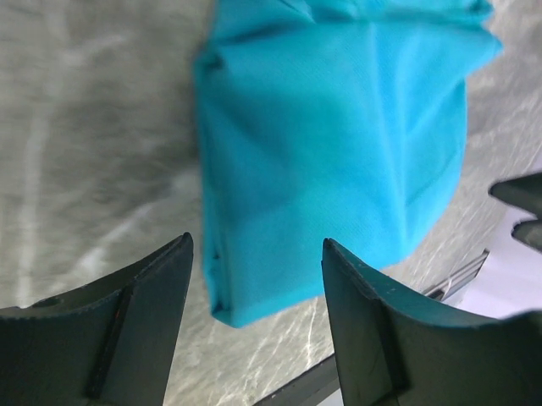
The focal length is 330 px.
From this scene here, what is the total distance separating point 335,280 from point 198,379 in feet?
0.705

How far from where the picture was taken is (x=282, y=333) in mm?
326

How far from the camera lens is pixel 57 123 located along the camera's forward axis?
12.7 centimetres

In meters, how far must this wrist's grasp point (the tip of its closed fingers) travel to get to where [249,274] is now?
0.027

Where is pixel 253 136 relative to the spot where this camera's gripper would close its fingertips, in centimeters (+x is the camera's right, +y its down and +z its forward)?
(-0.1, -4.9, 0.2)

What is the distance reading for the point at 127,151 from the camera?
0.148 meters

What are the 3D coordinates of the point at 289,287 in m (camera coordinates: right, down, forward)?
(0.011, 0.045, 0.183)

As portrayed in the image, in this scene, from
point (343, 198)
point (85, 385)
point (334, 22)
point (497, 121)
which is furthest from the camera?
point (497, 121)

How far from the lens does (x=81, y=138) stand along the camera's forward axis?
0.440 feet

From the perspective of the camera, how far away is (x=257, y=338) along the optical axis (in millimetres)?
302

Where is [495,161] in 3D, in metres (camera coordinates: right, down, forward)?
(0.311, -0.061, 0.451)

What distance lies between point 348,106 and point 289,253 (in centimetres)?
8.2

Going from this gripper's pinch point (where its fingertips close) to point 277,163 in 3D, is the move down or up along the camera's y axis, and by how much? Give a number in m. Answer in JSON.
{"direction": "up", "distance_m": 0.038}

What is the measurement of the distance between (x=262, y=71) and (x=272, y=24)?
0.023 m

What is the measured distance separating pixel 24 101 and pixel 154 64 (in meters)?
0.049

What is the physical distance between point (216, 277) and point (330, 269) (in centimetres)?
9.4

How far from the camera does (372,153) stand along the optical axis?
0.608 ft

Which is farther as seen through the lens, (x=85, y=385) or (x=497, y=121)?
(x=497, y=121)

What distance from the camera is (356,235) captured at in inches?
7.72

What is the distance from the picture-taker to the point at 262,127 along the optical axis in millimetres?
150

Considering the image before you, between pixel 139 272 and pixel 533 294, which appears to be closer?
pixel 139 272

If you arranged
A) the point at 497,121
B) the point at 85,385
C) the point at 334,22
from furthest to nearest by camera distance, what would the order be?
the point at 497,121 > the point at 334,22 > the point at 85,385

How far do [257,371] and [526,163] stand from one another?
551 millimetres

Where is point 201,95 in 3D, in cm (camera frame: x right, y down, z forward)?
(-2.9, -4.7, 14.2)

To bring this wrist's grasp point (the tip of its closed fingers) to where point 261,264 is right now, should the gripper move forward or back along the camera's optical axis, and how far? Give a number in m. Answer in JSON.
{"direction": "forward", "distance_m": 0.022}

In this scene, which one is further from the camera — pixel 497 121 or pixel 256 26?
pixel 497 121

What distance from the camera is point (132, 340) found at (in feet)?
0.285
